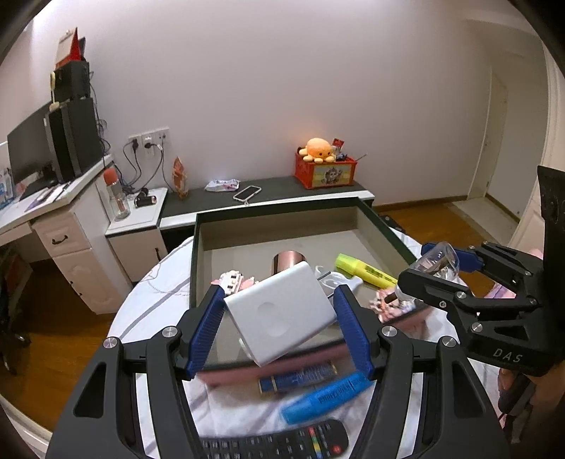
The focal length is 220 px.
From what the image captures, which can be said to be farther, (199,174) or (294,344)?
(199,174)

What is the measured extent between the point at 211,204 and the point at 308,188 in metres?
0.545

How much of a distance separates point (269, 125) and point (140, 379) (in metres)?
1.258

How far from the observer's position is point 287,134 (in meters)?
1.210

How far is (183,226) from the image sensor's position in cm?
94.8

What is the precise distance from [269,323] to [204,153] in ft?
3.999

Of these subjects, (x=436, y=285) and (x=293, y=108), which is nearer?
(x=436, y=285)

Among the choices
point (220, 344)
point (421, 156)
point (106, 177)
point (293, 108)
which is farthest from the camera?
point (421, 156)

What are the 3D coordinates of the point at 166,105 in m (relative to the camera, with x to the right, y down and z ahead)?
(-0.590, -0.670, 0.902)

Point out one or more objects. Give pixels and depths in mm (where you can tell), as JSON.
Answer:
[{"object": "remote", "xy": [275, 441]}, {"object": "tray", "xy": [283, 215], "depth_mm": 355}, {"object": "yellow highlighter", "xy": [366, 270], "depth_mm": 282}, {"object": "white charger", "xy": [281, 314], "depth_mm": 98}, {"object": "copper cup", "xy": [288, 260]}, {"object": "blue marker", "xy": [327, 397], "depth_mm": 158}]

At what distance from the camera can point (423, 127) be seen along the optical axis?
4.622ft

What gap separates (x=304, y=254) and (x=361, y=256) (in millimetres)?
93

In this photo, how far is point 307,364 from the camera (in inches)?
7.23

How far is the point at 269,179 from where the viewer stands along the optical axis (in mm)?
1321

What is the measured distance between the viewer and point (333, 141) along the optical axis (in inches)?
51.64

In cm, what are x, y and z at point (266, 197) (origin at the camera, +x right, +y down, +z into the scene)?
(-6.0, -18.4, 113.4)

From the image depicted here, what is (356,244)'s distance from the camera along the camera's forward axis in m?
0.353

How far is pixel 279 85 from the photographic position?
40.01 inches
